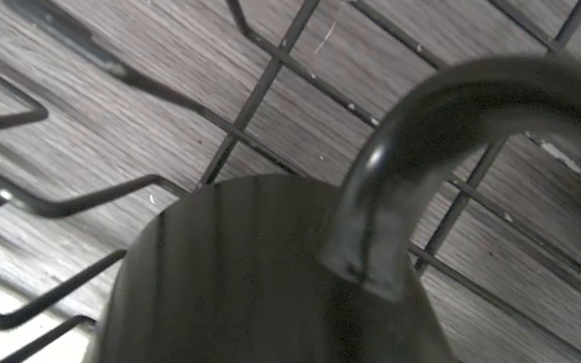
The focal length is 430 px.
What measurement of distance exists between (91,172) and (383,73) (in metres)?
0.111

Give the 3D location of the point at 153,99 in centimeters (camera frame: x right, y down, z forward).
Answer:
(-4.9, -2.7, 14.8)

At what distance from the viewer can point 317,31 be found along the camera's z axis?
151mm

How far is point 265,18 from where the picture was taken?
147mm

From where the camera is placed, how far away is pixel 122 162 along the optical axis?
0.150 meters

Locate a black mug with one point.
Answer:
[264, 346]

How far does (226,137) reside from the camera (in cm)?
15.4

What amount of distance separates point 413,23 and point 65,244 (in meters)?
0.148

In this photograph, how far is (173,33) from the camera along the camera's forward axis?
0.143 metres

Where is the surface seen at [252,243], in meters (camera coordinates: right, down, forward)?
(-0.007, 0.010, 0.077)

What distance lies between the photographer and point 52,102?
14.2 centimetres

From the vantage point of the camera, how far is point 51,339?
16.0 cm

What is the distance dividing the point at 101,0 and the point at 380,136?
118mm

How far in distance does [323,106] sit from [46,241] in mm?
112

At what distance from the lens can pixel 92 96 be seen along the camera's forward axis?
0.472ft
